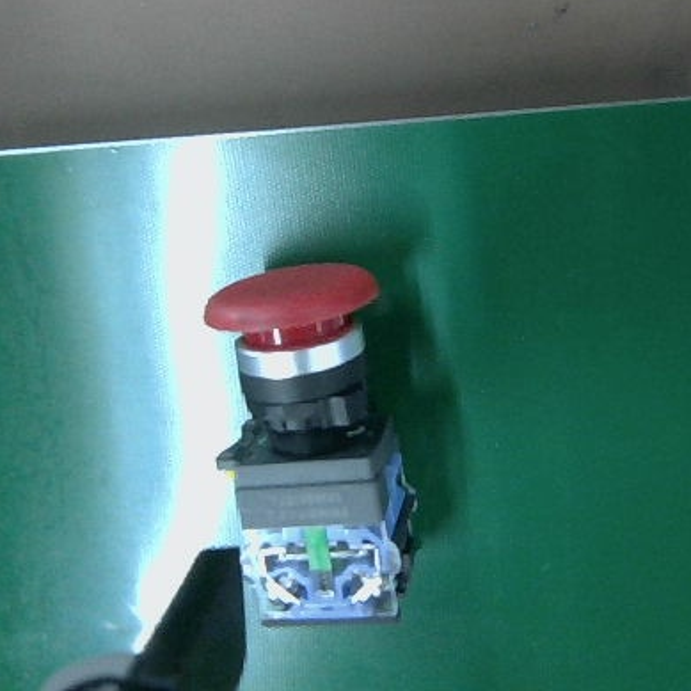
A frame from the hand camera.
Up or down in the image to point at the red button?
A) up B) down
Answer: A) up
left or right of the jaws: the red button
A) right B) left
Answer: B) left
Please estimate how far the red button lies ahead of the gripper tips along its pointing axis. Use inches.
Answer: 0.9 inches
